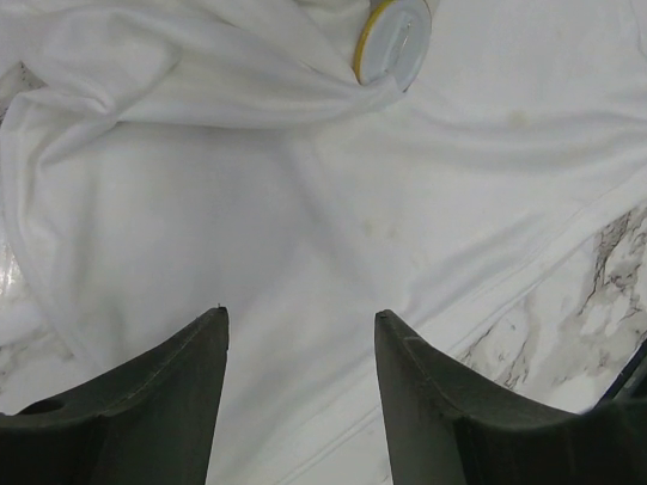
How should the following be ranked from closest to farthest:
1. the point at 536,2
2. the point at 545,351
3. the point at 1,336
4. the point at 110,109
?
the point at 110,109 → the point at 1,336 → the point at 536,2 → the point at 545,351

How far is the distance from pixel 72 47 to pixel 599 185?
262 mm

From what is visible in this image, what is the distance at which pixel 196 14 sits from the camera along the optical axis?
0.177 meters

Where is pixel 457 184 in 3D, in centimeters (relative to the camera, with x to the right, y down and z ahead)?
(6.5, -2.8, 22.8)

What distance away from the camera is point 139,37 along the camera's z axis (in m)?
0.151

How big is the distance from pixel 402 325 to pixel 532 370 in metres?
0.178

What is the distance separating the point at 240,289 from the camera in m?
0.196

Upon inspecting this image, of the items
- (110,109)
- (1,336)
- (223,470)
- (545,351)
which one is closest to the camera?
(110,109)

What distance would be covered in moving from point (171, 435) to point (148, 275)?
0.336ft

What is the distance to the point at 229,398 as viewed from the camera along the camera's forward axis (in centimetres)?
20.1

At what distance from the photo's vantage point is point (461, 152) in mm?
226

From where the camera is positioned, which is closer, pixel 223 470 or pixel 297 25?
pixel 297 25

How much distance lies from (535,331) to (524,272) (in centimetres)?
3.7

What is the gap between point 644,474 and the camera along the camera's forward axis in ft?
0.103

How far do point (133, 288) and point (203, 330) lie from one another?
7.4 cm

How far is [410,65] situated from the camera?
0.665 feet

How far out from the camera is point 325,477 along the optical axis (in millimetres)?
225

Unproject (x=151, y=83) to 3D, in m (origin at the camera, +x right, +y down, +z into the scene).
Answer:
(-0.058, -0.054, 0.159)

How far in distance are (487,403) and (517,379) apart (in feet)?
0.695

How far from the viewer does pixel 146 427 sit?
0.078m

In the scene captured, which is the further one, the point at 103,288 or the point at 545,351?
the point at 545,351

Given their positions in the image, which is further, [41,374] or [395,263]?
[395,263]

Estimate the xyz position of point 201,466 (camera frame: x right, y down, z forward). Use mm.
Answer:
(-31, 56, 114)
